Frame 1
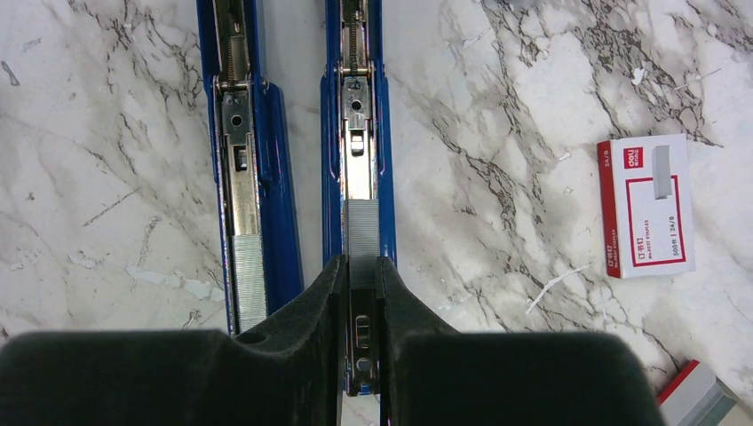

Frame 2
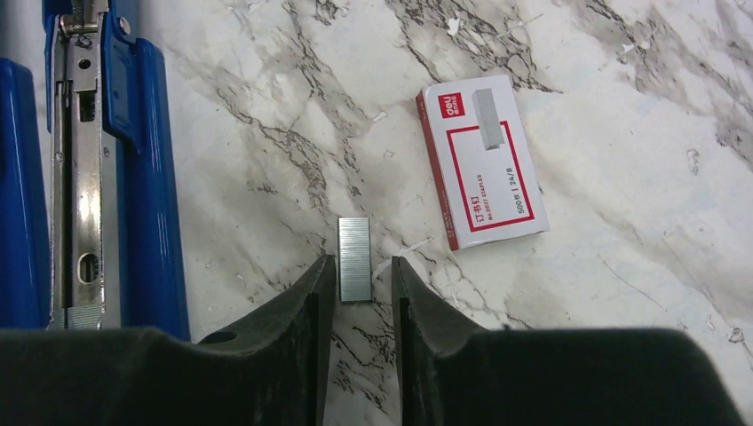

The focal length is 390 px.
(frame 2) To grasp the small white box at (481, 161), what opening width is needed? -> The real-world width of the small white box at (481, 161) is close to 4.1 centimeters.
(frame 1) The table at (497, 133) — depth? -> The table at (497, 133) has a depth from the camera of 19.1 centimeters.
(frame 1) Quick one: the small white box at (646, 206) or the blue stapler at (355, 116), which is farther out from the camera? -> Between the blue stapler at (355, 116) and the small white box at (646, 206), the greater distance from the camera belongs to the small white box.
